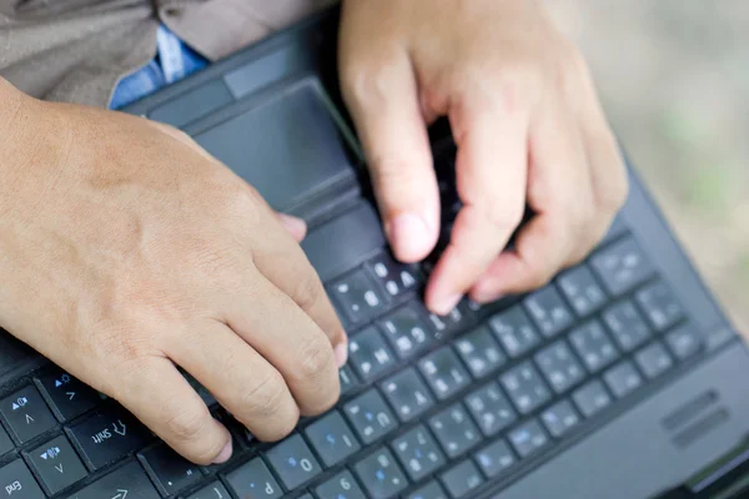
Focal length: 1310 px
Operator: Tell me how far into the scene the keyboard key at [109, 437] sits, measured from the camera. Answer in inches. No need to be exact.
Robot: The depth is 16 inches.
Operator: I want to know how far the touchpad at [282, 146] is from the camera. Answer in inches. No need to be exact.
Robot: Close to 17 inches.
